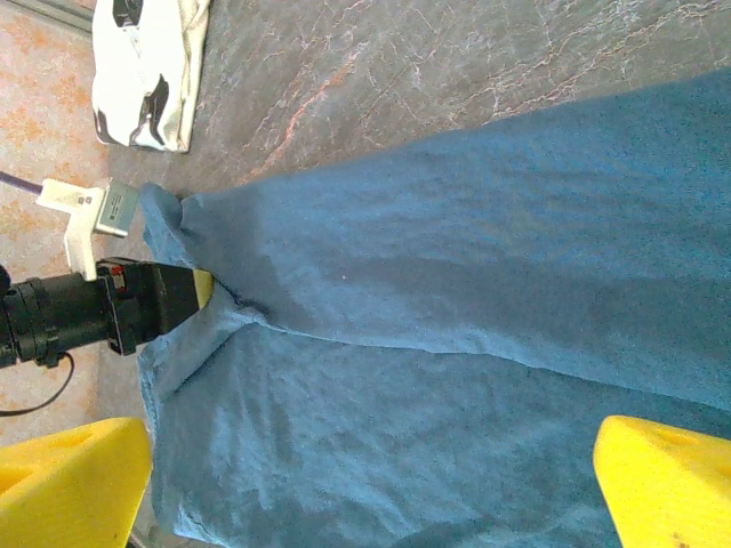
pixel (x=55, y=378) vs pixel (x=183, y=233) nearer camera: pixel (x=183, y=233)
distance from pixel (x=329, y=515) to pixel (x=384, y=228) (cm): 20.0
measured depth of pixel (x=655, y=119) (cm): 18.6
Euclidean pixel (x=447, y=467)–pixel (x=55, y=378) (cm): 70.3
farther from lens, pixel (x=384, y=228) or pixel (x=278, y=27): pixel (x=278, y=27)
